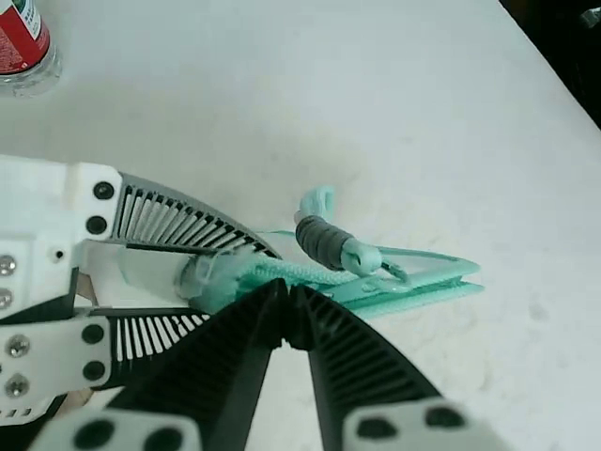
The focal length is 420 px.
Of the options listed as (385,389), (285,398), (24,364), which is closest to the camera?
(385,389)

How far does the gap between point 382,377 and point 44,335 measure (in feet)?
0.316

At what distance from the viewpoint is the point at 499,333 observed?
1.135ft

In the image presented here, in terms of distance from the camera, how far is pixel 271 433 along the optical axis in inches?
11.90

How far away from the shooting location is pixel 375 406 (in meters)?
0.080

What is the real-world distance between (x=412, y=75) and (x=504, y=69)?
0.301ft

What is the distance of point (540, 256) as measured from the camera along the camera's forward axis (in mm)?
363

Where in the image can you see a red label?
[23,42]

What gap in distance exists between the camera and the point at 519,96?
0.392 m

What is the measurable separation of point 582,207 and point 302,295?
355 millimetres

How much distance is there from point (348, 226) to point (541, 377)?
0.198 meters

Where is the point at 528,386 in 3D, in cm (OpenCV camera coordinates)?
(17.6, 12.9, 34.1)

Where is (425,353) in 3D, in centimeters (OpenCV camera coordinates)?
(9.2, 10.0, 33.2)

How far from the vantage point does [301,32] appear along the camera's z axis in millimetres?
369

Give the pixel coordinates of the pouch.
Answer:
(423, 287)

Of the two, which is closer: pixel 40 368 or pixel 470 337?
pixel 40 368

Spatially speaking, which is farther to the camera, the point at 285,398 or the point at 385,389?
the point at 285,398

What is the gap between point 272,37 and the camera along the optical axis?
0.364m

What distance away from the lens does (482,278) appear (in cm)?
35.2
